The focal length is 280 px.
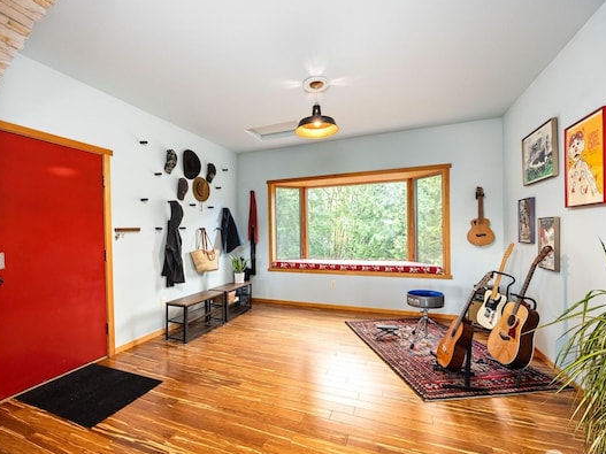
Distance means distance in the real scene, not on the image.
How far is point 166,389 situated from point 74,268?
1405 mm

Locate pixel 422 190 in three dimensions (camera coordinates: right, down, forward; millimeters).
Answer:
(1821, -564, 4576)

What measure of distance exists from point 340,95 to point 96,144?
2541 mm

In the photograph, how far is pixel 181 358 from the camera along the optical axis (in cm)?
277

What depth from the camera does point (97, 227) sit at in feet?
8.78

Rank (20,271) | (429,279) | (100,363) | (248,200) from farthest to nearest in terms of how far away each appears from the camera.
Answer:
(248,200) > (429,279) > (100,363) > (20,271)

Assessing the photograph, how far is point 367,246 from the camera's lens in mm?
4981

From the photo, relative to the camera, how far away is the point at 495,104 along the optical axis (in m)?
3.52

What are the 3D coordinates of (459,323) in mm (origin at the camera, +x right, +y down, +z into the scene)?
(1274, 799, 2447)

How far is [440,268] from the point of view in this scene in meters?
4.24

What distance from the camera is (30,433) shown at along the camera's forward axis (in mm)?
1655

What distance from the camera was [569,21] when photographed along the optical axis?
2.15 m

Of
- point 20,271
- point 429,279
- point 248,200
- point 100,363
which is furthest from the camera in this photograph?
point 248,200

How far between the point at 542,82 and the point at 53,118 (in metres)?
4.40

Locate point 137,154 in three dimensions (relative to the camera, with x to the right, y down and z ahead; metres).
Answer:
(-1.91, -0.83, 3.13)

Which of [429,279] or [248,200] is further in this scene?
[248,200]

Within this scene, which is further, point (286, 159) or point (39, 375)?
point (286, 159)

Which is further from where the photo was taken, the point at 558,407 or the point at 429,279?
the point at 429,279

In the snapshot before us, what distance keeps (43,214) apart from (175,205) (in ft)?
4.75

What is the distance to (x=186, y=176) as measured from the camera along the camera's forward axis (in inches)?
152

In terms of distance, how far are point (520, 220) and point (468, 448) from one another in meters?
2.55

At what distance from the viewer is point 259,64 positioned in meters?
2.41

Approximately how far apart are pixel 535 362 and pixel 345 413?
2.06 metres
